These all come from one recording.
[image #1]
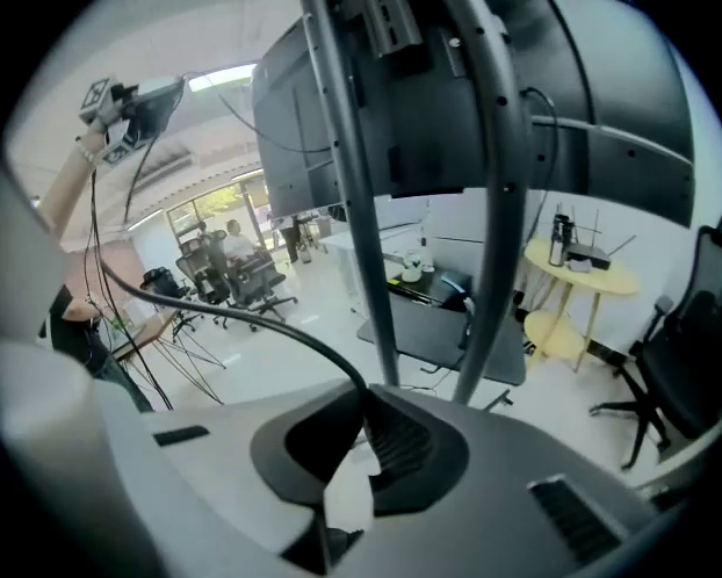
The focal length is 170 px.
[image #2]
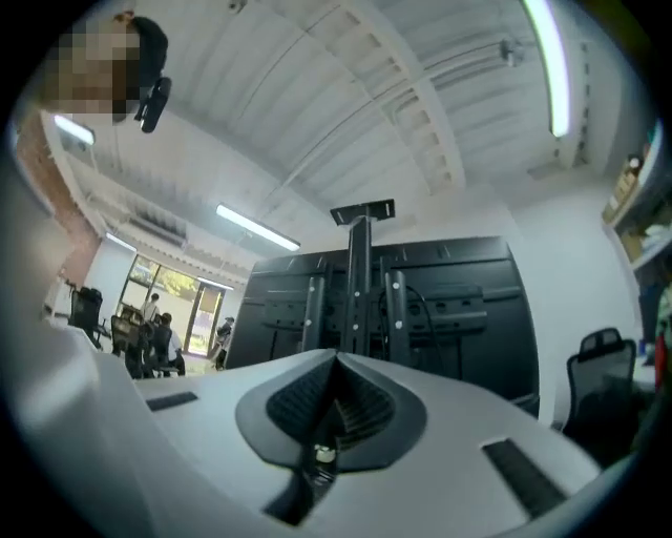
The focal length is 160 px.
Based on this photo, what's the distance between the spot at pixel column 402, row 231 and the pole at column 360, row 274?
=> 1.909 metres
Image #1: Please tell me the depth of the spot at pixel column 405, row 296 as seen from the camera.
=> 0.989 metres
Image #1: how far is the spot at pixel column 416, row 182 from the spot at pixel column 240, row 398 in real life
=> 1.680 metres
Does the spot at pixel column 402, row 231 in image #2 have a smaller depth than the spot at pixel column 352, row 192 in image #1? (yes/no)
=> no
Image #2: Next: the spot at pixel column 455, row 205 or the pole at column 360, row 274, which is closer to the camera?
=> the pole at column 360, row 274
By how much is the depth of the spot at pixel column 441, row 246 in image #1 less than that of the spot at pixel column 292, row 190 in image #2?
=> 0.534 metres
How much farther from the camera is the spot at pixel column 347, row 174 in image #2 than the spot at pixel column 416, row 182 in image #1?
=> 1.356 metres
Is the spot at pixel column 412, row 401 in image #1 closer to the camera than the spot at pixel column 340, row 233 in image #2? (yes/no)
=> yes
